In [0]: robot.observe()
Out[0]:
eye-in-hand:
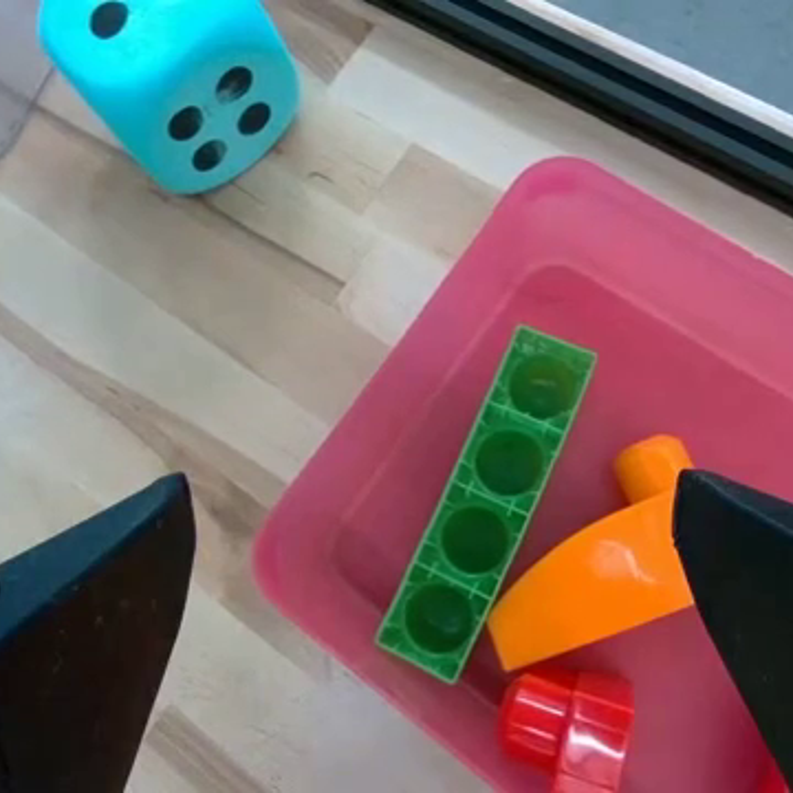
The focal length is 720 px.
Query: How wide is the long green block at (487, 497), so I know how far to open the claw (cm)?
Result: About 3.1 cm
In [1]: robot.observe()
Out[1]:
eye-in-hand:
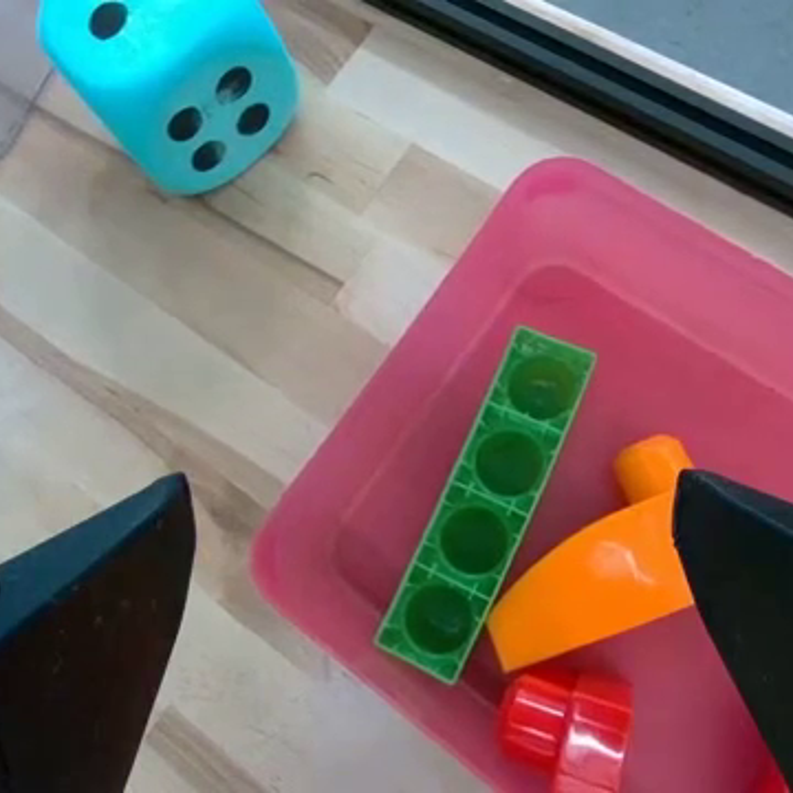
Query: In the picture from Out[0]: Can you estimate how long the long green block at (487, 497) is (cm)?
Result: About 12.5 cm
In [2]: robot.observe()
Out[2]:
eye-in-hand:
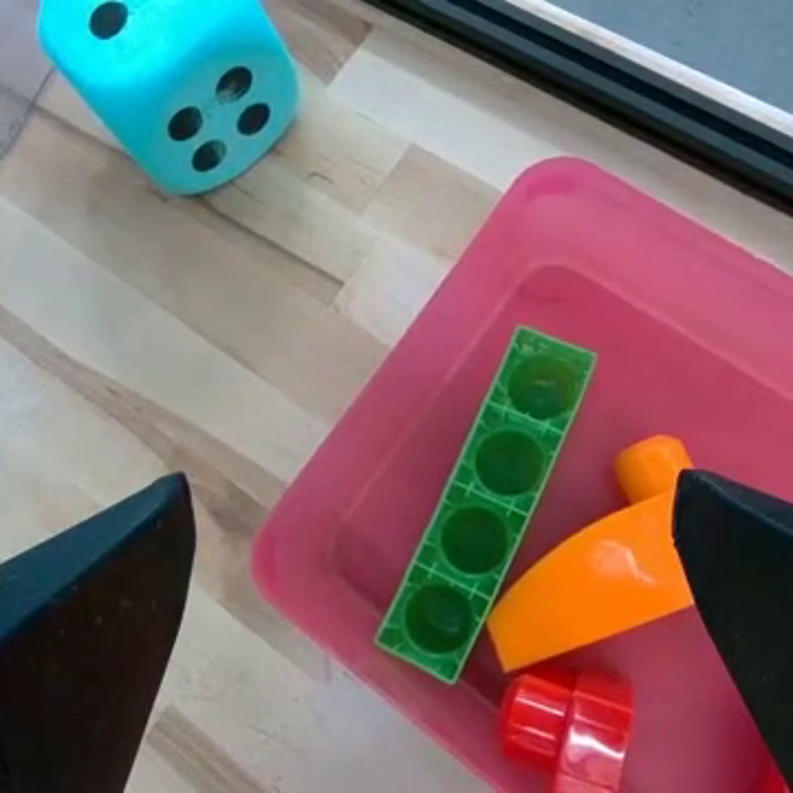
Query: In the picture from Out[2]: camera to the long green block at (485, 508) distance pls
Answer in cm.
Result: About 25.6 cm
